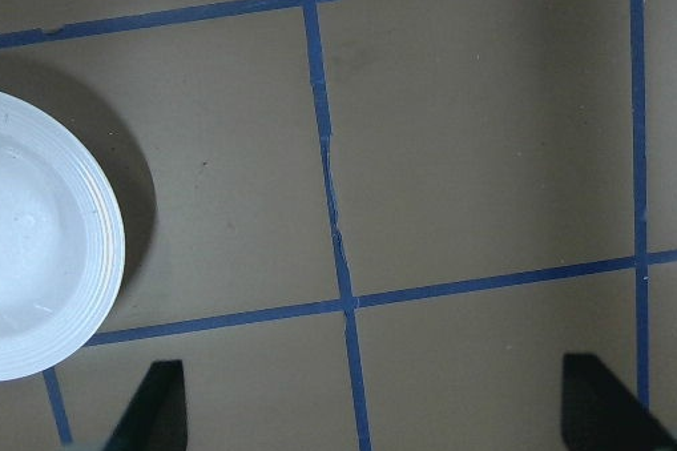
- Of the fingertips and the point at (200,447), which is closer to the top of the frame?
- The fingertips.
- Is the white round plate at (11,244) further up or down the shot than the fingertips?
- Up.
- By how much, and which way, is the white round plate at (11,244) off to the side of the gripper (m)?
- Left 0.248 m.
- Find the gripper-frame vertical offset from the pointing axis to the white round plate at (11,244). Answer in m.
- Down 0.049 m.
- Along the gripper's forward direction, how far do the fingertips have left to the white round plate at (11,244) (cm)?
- 30.1 cm.
